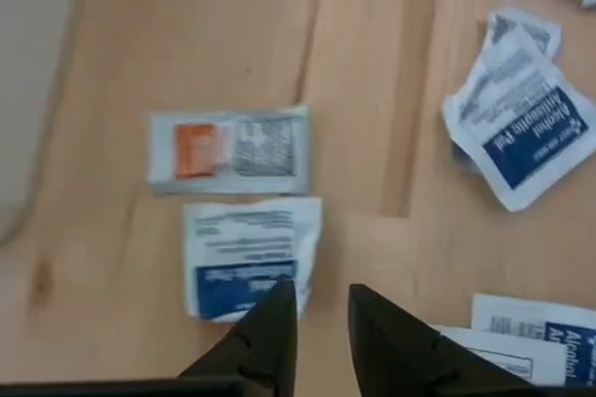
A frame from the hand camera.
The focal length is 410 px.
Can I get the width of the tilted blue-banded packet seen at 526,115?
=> Around 5.0 centimeters
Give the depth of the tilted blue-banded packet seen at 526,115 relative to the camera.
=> Around 14.5 centimeters
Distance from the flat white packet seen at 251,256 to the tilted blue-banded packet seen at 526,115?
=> Around 11.2 centimeters
